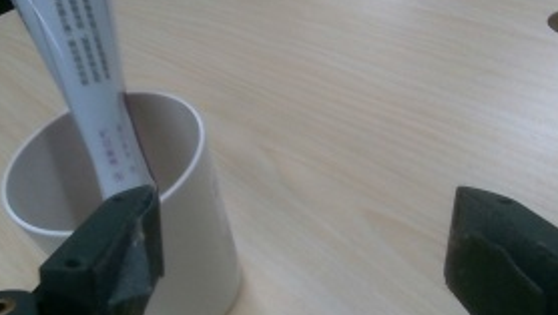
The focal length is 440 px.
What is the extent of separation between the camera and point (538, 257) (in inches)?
2.77

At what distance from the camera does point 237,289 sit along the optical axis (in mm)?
215

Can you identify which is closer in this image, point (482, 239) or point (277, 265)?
point (482, 239)

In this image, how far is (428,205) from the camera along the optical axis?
246 mm

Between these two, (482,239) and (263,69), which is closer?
(482,239)

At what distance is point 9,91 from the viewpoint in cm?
39.4

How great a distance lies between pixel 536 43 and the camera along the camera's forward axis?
1.146ft

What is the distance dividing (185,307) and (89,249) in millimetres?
124

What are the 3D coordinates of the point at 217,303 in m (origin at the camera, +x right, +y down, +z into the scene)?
(-0.028, 0.068, 0.197)

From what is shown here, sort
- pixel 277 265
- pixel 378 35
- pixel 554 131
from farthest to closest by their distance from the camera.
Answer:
pixel 378 35 > pixel 554 131 > pixel 277 265

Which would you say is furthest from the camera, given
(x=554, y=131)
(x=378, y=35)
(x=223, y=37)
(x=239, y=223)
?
(x=223, y=37)

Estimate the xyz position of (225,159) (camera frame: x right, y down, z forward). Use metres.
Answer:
(-0.036, 0.002, 0.294)

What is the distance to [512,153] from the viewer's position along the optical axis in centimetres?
26.8

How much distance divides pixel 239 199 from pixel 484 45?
0.778 feet

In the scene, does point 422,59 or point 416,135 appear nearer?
point 416,135

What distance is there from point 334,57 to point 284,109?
7.7 cm

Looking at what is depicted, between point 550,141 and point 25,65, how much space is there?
45.3 cm

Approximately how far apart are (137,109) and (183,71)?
20.0cm

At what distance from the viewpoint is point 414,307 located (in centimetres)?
20.4

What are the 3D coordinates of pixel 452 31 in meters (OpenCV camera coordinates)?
(0.145, -0.106, 0.377)

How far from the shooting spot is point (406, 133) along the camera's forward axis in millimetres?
293

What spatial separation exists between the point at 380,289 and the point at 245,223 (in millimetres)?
84

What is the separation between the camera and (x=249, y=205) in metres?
0.261
